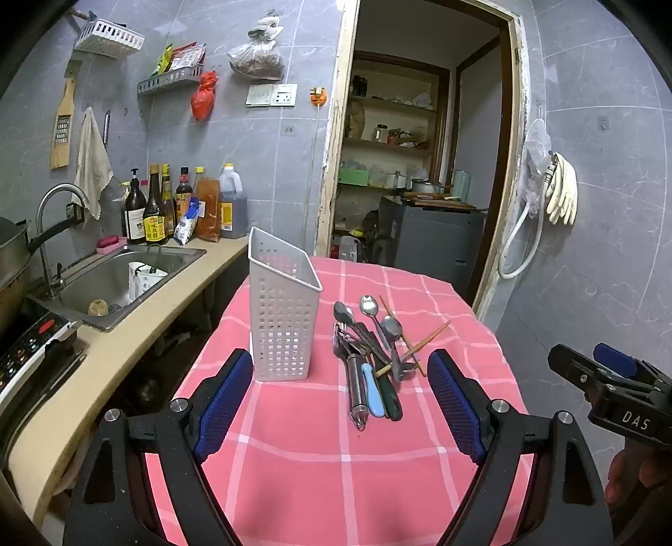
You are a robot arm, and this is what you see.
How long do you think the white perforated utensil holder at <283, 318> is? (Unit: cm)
18.2 centimetres
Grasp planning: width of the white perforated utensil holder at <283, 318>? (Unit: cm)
7.0 centimetres
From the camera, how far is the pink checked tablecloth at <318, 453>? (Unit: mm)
217 millimetres
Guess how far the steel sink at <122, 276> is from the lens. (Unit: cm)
60.0 centimetres
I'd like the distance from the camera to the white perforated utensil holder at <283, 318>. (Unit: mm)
261 millimetres
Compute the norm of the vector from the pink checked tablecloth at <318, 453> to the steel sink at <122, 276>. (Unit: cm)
78.4 centimetres
